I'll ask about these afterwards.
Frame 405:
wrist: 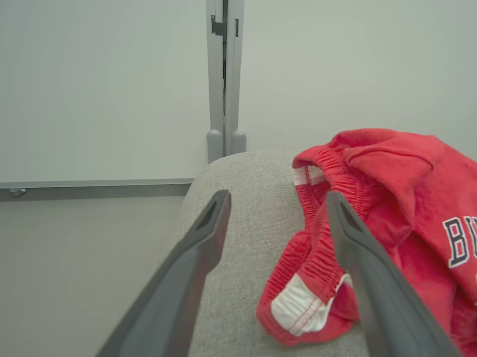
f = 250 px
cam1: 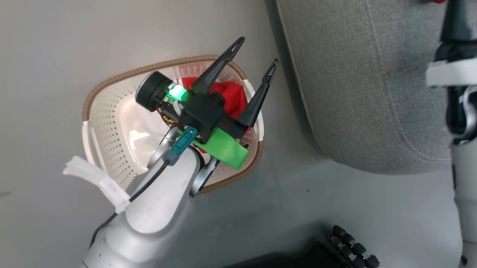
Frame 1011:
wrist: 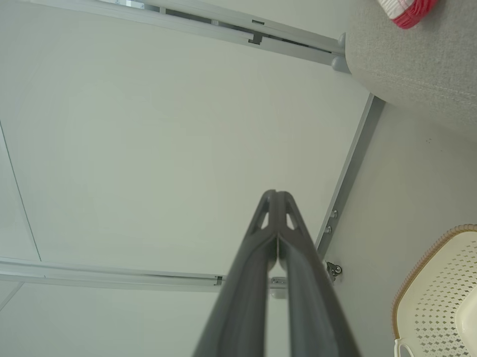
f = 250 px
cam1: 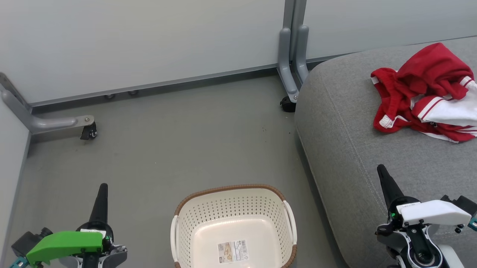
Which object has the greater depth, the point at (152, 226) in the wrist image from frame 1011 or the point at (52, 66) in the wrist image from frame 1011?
The point at (152, 226) in the wrist image from frame 1011.

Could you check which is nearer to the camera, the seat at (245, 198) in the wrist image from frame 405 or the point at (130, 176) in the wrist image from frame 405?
The seat at (245, 198) in the wrist image from frame 405, by the look of it.

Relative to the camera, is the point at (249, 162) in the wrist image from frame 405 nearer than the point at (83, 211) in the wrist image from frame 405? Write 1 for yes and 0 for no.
1

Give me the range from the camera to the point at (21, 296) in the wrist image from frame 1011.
Approximately 95.0 cm.

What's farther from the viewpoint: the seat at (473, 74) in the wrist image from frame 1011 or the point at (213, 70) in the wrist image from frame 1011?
The point at (213, 70) in the wrist image from frame 1011.

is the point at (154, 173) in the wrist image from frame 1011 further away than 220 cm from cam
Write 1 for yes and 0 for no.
0

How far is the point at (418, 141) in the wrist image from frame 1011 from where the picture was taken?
Somewhere near 61.3 cm.

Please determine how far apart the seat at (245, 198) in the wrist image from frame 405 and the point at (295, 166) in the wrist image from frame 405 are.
Just about 6.3 cm.

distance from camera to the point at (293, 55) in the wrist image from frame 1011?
Its depth is about 72.0 cm.

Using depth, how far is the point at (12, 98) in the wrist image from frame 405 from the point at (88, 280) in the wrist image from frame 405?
Straight line: 44.7 cm.

